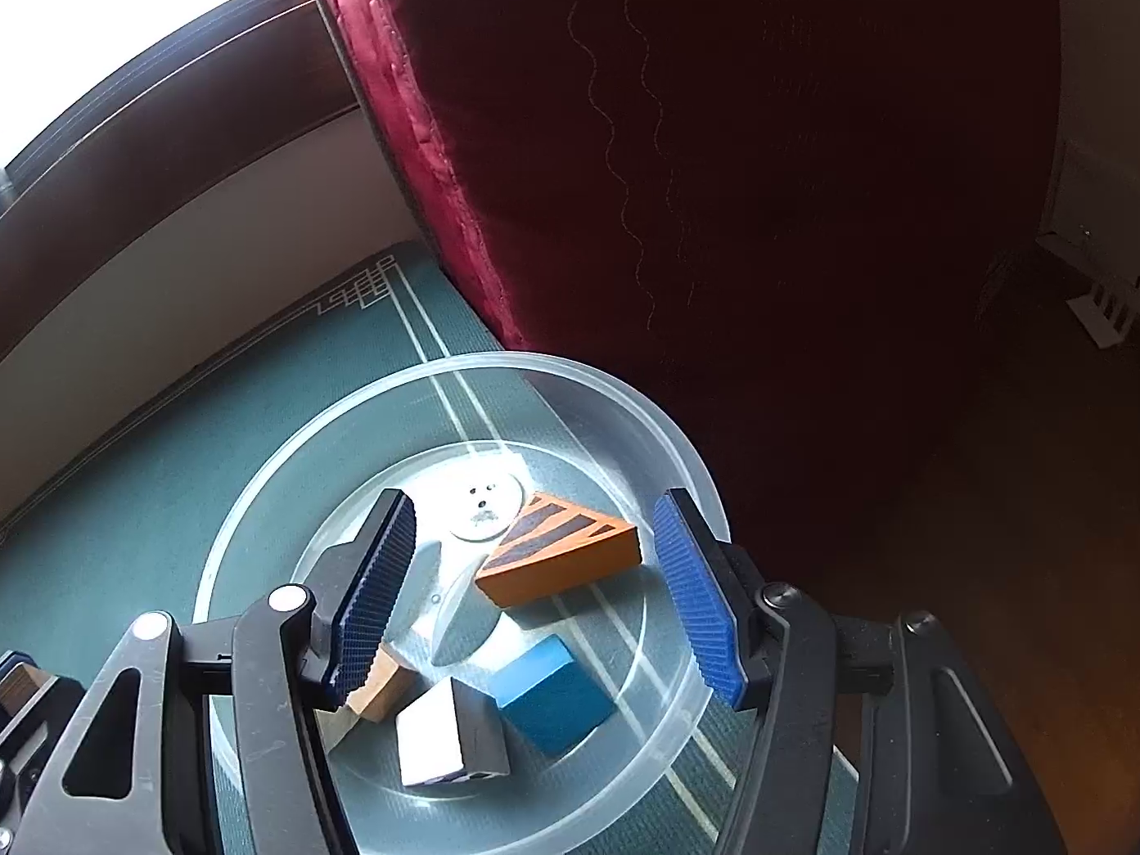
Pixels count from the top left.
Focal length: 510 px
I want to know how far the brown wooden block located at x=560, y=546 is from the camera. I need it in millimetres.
approx. 163mm
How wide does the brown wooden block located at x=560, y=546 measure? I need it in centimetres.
approx. 4.9cm
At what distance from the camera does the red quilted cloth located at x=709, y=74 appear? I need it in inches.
approx. 8.0in
